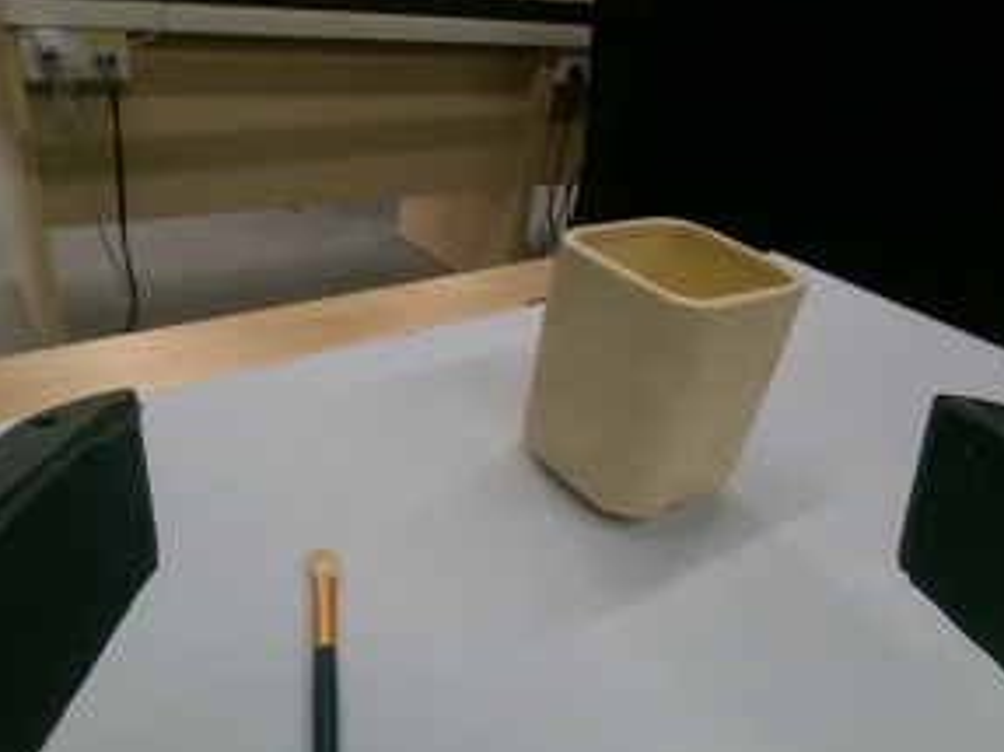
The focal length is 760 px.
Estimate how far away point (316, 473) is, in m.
0.35
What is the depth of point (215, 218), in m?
2.54
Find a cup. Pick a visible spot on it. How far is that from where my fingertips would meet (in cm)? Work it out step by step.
Where the fingertips would meet: pixel (515, 422), depth: about 11.2 cm
Cup: pixel (673, 306), depth: about 28.0 cm
Forward = object depth - fingertip depth = 28.0 - 11.2 = 16.8 cm
Right of the fingertips: about 7.3 cm
Down from the fingertips: about -4.0 cm
Total distance = sqrt(forward^2 + right^2 + down^2) = sqrt(16.8^2 + 7.3^2 + (-4.0)^2) = 18.7 cm
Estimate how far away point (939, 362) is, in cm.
52.6
